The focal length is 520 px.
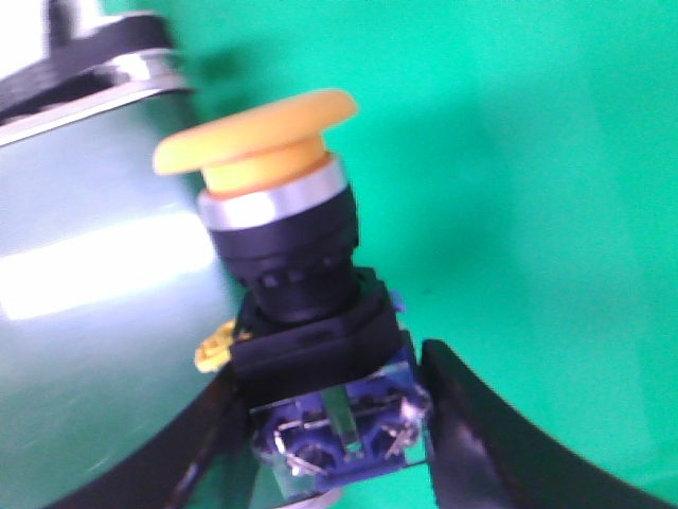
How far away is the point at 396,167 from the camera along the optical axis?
0.23 meters

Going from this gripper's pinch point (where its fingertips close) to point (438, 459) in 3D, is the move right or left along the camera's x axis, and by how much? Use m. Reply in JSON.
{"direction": "right", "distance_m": 0.018}

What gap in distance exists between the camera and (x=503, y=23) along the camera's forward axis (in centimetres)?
22.4

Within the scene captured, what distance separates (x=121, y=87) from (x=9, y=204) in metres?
0.05

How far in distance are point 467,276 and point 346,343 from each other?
153 mm

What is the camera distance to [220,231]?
93 millimetres

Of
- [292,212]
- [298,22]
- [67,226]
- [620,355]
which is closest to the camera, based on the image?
[292,212]

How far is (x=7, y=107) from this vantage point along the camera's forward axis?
193 mm

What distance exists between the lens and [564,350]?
241 millimetres

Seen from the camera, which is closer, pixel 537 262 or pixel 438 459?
pixel 438 459

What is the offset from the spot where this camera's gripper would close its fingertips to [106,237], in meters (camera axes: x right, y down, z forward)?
(-0.080, -0.034, 0.057)

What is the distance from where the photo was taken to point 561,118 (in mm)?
229

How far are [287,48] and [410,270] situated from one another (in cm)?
11.1

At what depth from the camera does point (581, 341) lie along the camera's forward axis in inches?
9.49

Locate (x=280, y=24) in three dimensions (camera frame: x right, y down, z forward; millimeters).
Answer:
(-26, -92, 219)

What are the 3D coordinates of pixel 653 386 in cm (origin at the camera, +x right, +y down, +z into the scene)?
(14.6, 6.7, 24.6)

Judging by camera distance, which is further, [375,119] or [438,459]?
[375,119]

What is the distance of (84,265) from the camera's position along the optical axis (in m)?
0.17

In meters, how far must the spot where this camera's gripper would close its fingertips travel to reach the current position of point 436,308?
0.13

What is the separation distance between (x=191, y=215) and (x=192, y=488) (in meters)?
0.12

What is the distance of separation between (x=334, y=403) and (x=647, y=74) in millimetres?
210

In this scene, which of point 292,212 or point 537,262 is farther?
point 537,262

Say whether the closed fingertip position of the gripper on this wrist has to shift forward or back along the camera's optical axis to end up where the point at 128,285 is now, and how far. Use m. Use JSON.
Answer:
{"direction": "forward", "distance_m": 0.058}

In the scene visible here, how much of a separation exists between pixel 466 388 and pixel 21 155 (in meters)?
0.16

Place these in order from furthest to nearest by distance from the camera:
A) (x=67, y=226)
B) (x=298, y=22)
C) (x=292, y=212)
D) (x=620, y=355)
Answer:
(x=620, y=355), (x=298, y=22), (x=67, y=226), (x=292, y=212)

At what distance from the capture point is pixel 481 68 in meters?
0.23

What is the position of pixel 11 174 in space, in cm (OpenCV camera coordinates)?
(-11.0, -2.3, 17.4)
